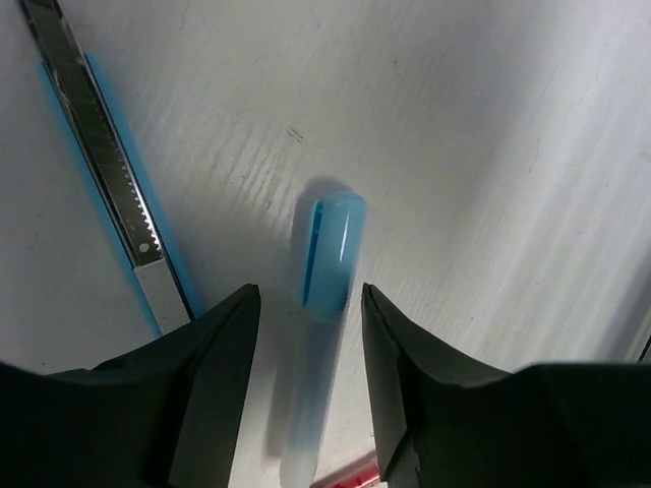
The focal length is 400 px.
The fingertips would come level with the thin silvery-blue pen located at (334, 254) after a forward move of 0.3 inches.
